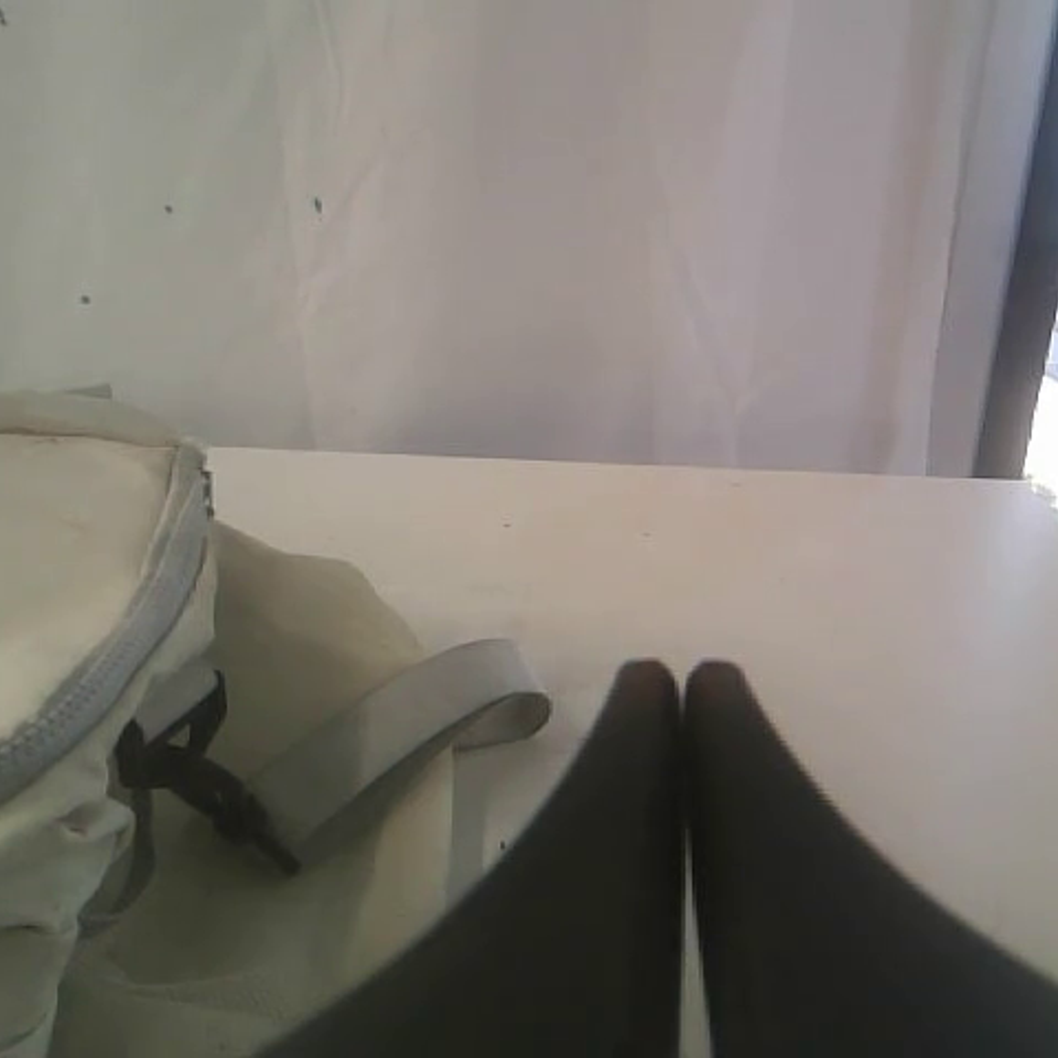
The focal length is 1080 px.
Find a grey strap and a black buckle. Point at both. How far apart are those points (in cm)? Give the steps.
Grey strap: at (472, 695), depth: about 43.8 cm
Black buckle: at (179, 765), depth: about 35.2 cm
Difference in the image plane: about 8.0 cm
Depth difference = 43.8 - 35.2 = 8.6 cm
Distance = sqrt(difference in the image plane^2 + depth difference^2) = sqrt(8.0^2 + 8.6^2) = 11.7 cm
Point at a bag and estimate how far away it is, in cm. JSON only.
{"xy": [139, 649], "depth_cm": 29.1}
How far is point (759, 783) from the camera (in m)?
0.09
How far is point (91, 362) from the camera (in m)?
0.76
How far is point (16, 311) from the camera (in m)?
0.73
